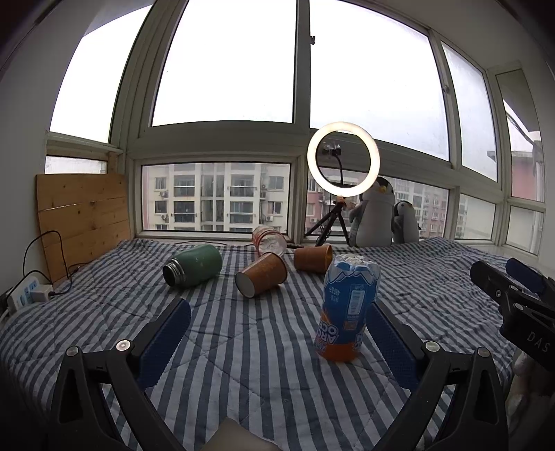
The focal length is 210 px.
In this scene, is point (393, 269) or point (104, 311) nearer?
point (104, 311)

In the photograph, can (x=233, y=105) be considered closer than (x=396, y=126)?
Yes

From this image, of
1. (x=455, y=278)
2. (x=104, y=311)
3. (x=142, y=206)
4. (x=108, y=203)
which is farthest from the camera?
(x=142, y=206)

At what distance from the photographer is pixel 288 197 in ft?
2.774

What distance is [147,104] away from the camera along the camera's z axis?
639 millimetres

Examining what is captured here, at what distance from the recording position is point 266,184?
832 mm

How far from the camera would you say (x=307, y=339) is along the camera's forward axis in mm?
273

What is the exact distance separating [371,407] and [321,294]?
0.886 ft

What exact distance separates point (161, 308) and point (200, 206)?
0.586m

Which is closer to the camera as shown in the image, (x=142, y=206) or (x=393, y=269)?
(x=393, y=269)

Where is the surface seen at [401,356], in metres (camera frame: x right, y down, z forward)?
(0.049, 0.048, 0.065)

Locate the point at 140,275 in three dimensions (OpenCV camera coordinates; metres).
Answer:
(-0.319, 0.091, 0.413)

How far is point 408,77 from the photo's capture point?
745 mm

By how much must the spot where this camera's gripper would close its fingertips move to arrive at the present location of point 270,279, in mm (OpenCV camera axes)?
(-15, 45, 263)

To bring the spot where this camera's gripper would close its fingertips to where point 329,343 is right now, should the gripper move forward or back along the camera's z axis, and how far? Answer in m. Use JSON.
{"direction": "forward", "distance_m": 0.101}

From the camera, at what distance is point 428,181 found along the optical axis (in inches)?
32.97

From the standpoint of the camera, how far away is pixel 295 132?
2.416 ft

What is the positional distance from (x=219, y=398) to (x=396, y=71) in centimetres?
135.8

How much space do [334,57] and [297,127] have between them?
0.457m

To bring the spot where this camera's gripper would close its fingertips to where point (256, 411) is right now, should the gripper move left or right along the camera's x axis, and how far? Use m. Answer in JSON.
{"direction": "left", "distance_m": 0.021}

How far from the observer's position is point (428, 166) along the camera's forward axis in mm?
797

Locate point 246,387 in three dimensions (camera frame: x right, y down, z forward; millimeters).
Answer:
(-34, 161, 184)

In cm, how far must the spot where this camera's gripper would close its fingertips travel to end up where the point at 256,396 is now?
13.8

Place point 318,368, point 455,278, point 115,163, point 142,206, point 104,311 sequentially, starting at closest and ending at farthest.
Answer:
1. point 318,368
2. point 104,311
3. point 455,278
4. point 115,163
5. point 142,206

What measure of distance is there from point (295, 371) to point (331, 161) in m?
0.697

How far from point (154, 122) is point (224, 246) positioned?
60.8 centimetres

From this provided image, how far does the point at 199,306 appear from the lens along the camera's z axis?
1.105 feet
